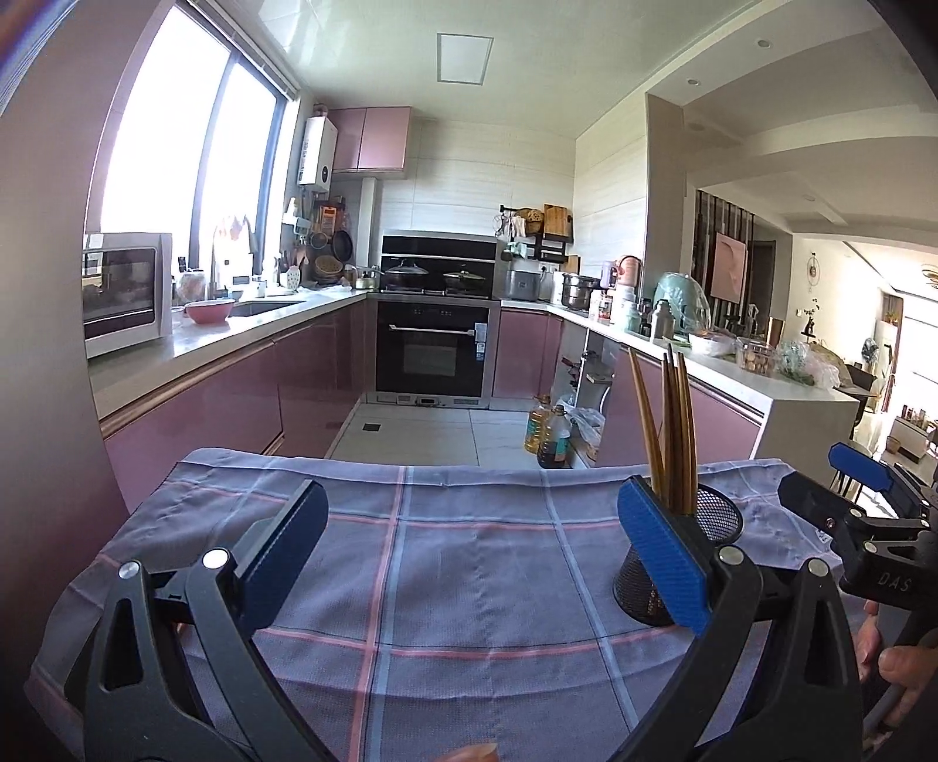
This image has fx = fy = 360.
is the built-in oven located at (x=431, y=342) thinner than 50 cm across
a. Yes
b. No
b
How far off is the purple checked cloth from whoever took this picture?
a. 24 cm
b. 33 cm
a
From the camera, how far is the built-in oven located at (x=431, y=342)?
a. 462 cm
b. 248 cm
b
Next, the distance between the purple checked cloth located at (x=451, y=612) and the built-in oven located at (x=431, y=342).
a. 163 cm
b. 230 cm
b
